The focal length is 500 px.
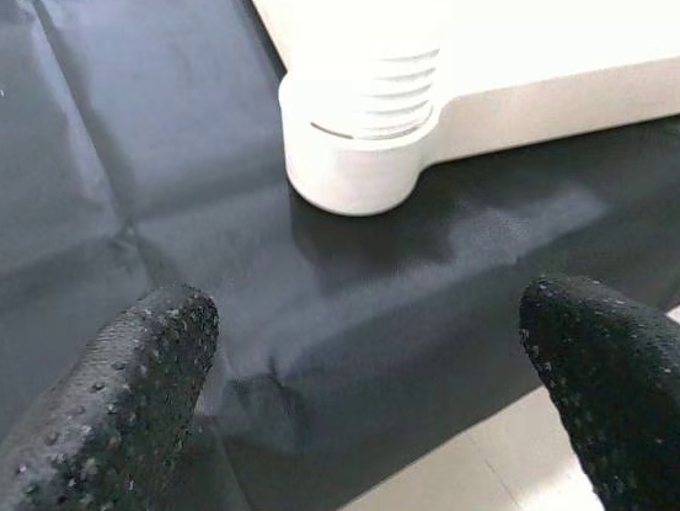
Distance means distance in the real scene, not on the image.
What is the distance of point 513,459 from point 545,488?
61mm

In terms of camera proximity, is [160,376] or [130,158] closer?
[160,376]

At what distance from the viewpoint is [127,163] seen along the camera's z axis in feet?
0.660

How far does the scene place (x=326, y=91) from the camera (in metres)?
0.159

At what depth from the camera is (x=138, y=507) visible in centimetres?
6.5

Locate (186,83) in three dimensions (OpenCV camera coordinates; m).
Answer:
(-0.072, -0.081, 0.235)

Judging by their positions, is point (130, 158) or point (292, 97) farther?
point (130, 158)

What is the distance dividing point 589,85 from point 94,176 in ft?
0.681

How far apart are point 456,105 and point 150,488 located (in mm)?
170

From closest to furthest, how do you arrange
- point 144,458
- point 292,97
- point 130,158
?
point 144,458, point 292,97, point 130,158

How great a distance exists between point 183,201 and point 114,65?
9.6 centimetres

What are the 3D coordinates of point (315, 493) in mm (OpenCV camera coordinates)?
(-9, 92, 195)

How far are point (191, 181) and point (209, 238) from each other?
30mm

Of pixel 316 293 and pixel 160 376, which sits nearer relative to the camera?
pixel 160 376

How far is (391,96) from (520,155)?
0.303ft

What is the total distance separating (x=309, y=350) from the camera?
0.162 metres

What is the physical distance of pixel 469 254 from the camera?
0.626 feet

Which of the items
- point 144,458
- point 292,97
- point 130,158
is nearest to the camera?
point 144,458

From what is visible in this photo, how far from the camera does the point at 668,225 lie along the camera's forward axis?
0.747ft

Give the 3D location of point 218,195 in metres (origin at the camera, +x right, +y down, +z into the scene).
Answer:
(-0.047, -0.024, 0.196)

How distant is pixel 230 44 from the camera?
0.257m

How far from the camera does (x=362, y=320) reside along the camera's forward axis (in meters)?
0.171

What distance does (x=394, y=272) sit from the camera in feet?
0.596
